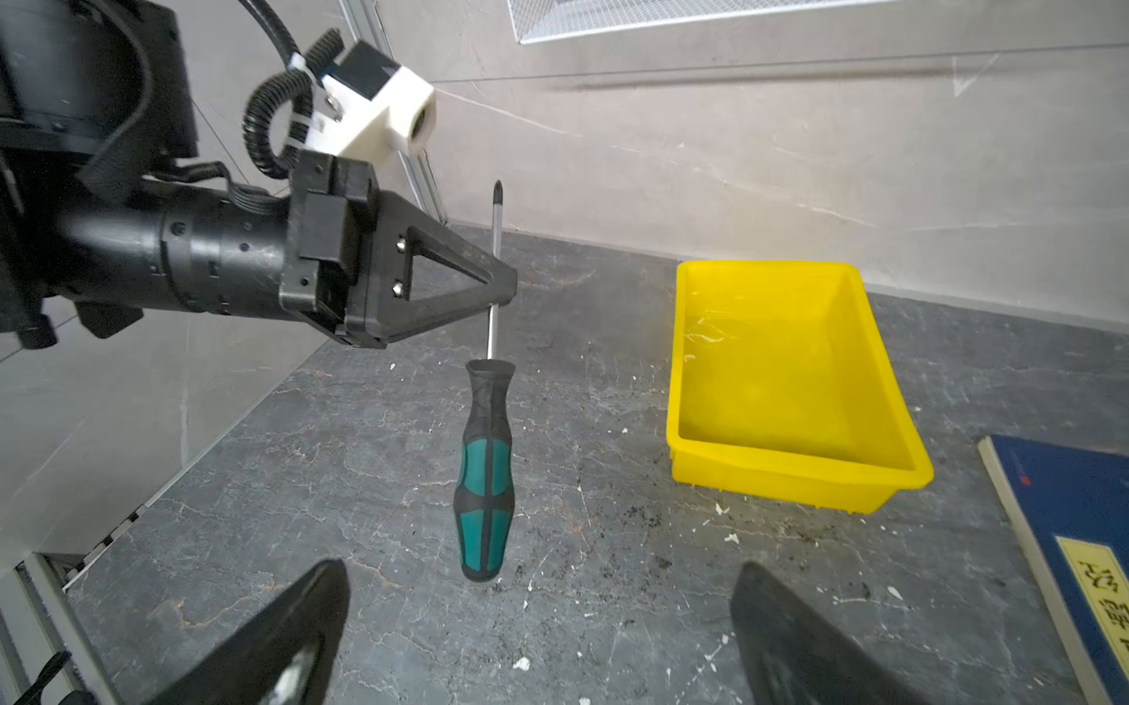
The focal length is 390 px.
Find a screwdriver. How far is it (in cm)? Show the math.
Position in the image: (484, 490)
Opposite edges: (463, 440), (511, 445)
Span in the image = √((511 - 463)² + (445 - 440)²) = 48 px
Physical span ≈ 2.5 cm
Depth = focal length · physical span / span in the image = 390 · 2.5 / 48 = 20.3 cm
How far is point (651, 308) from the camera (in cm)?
54.0
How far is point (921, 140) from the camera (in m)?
0.41
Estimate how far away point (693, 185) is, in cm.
55.0
